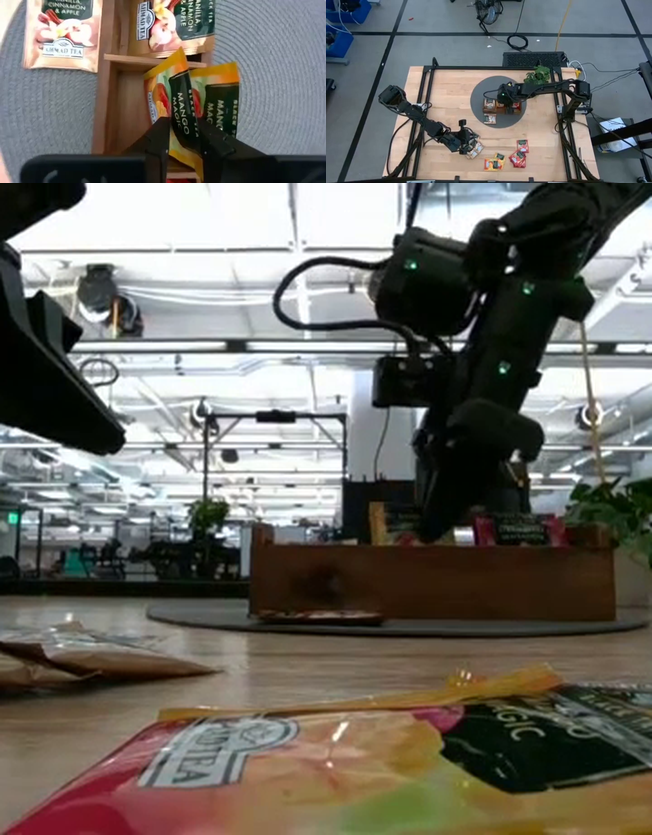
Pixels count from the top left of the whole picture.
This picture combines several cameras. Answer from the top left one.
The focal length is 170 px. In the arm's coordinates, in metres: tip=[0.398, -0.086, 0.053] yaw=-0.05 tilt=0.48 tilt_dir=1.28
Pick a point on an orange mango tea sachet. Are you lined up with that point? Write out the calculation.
Orange mango tea sachet: pixel (173, 110)
Where the gripper would land: (180, 120)
Gap right in the image ≈ -0.006 m
Gap up in the image ≈ 0.007 m
Image right, in the arm's axes = (cos(yaw), sin(yaw)) = (cos(-0.05), sin(-0.05)) = (0.999, -0.050)
Image up, in the arm's axes = (-sin(yaw), cos(yaw)) = (0.050, 0.999)
Move = gap right · image right + gap up · image up = -0.006 · (0.999, -0.050) + 0.007 · (0.050, 0.999) = (-0.006, 0.007) m
New position = tip + move = (0.398, -0.086) + (-0.006, 0.007) = (0.392, -0.079) m
Distance to move = √((-0.006)² + 0.007²) = 0.009 m
Lined up (within 0.02 m)? 0.009 < 0.02, so yes
